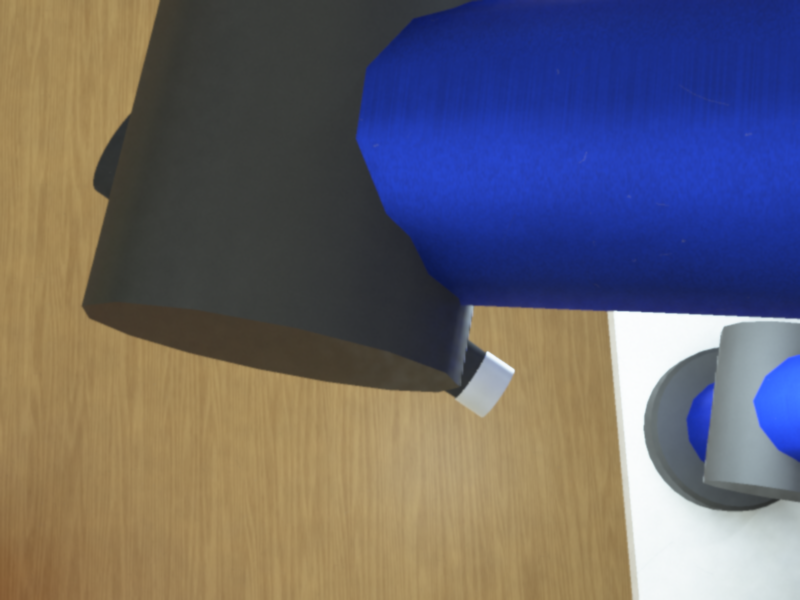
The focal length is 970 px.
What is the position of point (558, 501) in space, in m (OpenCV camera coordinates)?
(0.253, 0.322, 1.555)

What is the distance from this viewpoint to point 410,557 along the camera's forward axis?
153.8 cm

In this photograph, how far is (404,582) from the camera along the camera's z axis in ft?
5.02

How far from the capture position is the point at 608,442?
157.4 cm

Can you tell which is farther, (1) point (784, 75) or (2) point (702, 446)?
(2) point (702, 446)

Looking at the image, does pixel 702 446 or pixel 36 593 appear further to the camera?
pixel 36 593

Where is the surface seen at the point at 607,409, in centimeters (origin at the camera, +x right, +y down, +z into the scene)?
(33.8, 17.8, 158.4)

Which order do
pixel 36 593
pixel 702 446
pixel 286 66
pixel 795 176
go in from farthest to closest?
pixel 36 593
pixel 702 446
pixel 286 66
pixel 795 176

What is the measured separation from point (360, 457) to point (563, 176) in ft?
4.57

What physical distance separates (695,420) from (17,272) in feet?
4.06

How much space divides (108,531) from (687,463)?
105.5 centimetres

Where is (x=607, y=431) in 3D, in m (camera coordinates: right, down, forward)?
(0.336, 0.213, 1.577)

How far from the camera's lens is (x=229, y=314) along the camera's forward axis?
0.22 meters

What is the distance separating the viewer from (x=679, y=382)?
0.81 metres

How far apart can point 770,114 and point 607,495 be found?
1433mm

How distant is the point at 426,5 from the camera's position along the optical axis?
0.785ft

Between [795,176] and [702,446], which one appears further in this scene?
[702,446]

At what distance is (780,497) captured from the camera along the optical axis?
70.4cm

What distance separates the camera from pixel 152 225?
0.23 metres

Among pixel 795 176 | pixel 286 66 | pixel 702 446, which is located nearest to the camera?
pixel 795 176

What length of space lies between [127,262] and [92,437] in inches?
56.56

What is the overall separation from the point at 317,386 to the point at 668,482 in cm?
86.2

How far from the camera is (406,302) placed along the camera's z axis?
0.755ft
